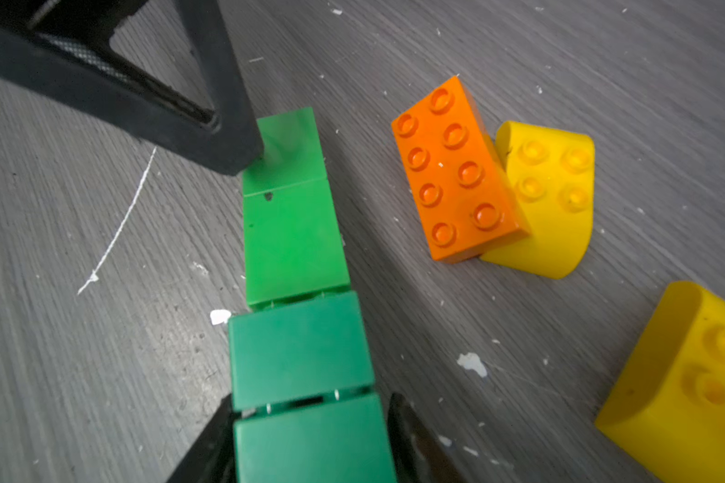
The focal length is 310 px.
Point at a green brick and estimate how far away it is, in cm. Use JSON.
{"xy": [294, 255], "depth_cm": 9.8}
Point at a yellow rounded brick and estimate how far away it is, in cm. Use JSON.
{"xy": [547, 159], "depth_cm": 12.3}
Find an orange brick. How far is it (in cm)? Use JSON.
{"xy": [462, 193], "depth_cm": 11.5}
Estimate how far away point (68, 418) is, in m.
0.131
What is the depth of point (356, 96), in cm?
16.6
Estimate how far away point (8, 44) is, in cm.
6.4
